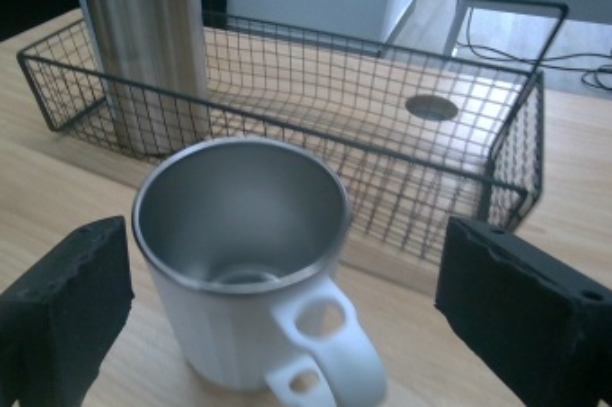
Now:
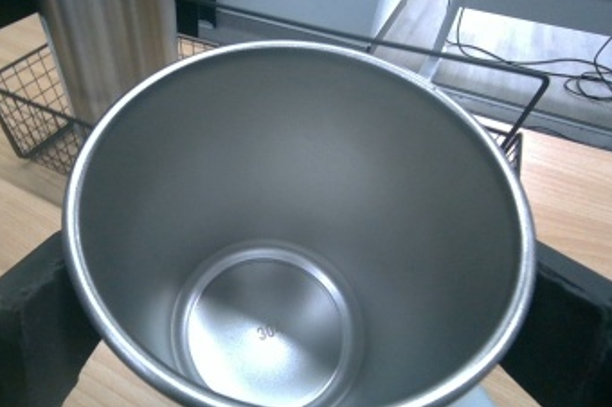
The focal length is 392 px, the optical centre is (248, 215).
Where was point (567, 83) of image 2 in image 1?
[585, 77]
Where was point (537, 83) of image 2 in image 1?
[552, 79]
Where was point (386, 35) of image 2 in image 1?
[395, 39]
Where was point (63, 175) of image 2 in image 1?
[93, 145]
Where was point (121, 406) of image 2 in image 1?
[158, 337]
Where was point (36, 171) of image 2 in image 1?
[68, 144]
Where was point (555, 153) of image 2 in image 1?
[578, 109]
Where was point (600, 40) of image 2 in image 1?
out of view
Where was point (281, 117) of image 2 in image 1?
out of view
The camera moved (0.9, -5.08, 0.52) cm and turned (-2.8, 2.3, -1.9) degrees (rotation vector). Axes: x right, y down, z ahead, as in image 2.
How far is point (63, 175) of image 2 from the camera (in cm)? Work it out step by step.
Same point in image 1: (93, 145)
Lens distortion: small
Corrected for the turn = (93, 145) rotated by (2.8, -2.3, 1.9) degrees = (76, 118)
Shift in y = 118 - 175 = -57 px
Pixels from centre = 118 - 215 = -97 px
Depth = (focal length × move down - pixels from centre × move ahead) / shift = (392 × (-5.08) - (-97) × 0.52) / (-57) = (-1991.36 - (-50.44)) / (-57) = -1940.92 / (-57) = 34.1 cm
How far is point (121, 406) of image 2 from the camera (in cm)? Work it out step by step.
Same point in image 1: (158, 337)
Lens distortion: small
Corrected for the turn = (158, 337) rotated by (2.8, -2.3, 1.9) degrees = (139, 314)
Shift in y = 314 - 406 = -92 px
Pixels from centre = 314 - 215 = 99 px
Depth = (focal length × move down - pixels from centre × move ahead) / shift = (392 × (-5.08) - 99 × 0.52) / (-92) = (-1991.36 - 51.48) / (-92) = -2042.84 / (-92) = 22.2 cm
